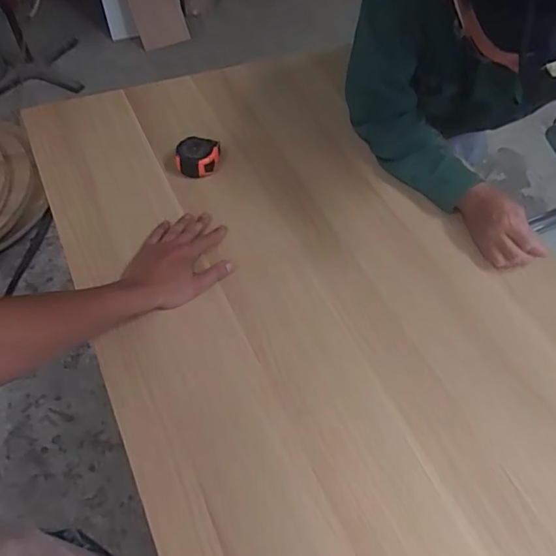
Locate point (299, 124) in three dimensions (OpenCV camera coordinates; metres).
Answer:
(0.036, -0.264, 0.856)

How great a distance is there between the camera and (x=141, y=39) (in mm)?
2352

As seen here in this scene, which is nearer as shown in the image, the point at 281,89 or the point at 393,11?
the point at 393,11

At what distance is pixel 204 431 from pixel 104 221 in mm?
412

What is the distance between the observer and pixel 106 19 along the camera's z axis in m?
2.258

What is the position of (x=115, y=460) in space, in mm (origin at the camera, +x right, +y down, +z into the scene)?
(-459, 516, 1412)

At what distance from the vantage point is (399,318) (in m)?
0.671

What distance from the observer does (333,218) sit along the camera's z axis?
0.781 m

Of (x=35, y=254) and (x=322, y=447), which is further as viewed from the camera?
(x=35, y=254)

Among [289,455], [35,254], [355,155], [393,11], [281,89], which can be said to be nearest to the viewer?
[289,455]

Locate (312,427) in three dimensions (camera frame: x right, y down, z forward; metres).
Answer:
(0.042, 0.182, 0.605)

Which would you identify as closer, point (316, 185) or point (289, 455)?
point (289, 455)

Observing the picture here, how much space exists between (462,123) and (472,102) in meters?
0.112

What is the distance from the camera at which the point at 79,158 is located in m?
0.821

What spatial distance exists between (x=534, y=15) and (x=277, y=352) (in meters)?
0.463

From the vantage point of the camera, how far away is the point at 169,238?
0.714 metres

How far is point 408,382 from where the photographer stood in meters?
0.623

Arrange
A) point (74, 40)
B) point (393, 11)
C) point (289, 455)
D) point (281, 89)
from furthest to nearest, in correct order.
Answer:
point (74, 40), point (281, 89), point (393, 11), point (289, 455)

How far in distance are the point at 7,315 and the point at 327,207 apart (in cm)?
49.2

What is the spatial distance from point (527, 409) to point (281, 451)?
0.969 ft

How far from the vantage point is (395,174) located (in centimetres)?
83.8

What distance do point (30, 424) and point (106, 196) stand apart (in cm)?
93.9

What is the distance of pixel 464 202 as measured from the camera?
0.771 metres
